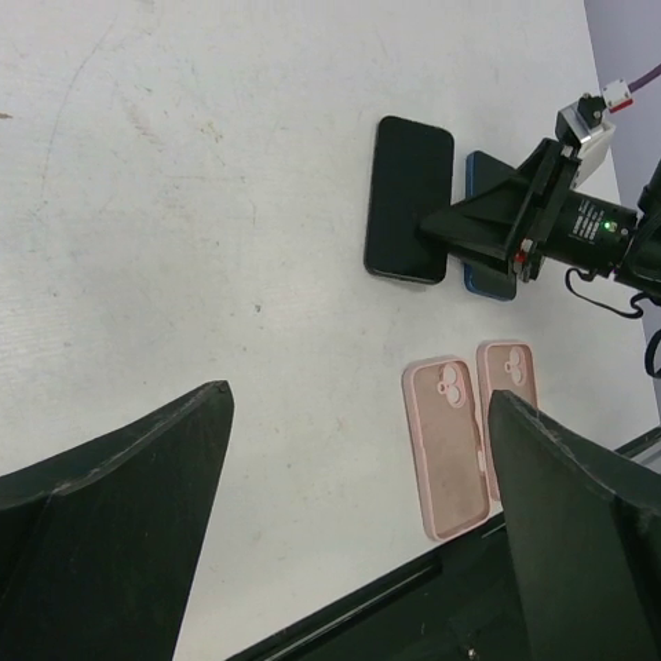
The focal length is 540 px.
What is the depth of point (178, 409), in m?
0.121
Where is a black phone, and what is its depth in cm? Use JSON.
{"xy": [411, 186], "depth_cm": 47.6}
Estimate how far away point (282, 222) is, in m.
0.404
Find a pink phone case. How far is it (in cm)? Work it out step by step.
Location: (438, 391)
Edge pixels: (434, 358), (460, 533)
Apparent size = √((460 − 434)² + (533 − 358)²) = 177 px
Actual size ≈ 15.4 cm
Distance = focal length × actual size / apparent size = 540 × 15.4 / 177 = 47.0 cm
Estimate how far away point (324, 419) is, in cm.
40.6
